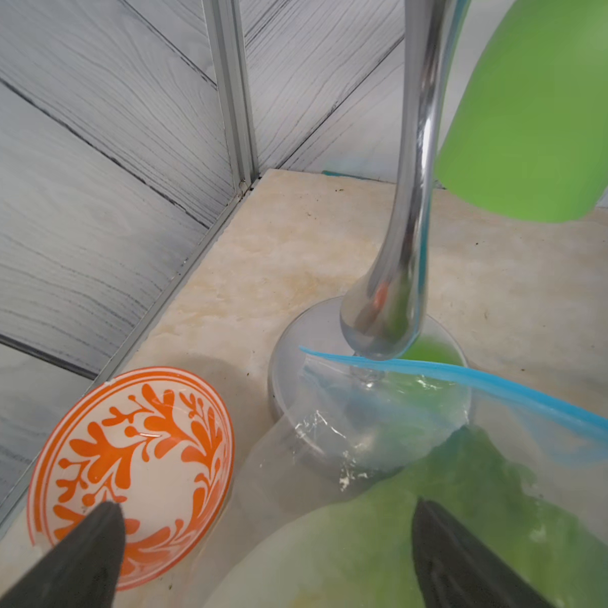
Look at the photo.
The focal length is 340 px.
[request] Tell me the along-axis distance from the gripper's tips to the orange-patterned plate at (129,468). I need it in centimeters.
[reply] Approximately 9.5 cm.
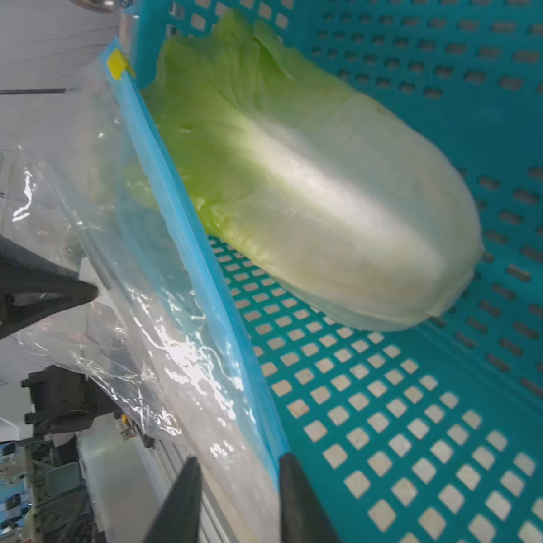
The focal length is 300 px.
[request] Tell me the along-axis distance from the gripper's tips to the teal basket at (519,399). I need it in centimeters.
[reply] Approximately 3.7 cm.
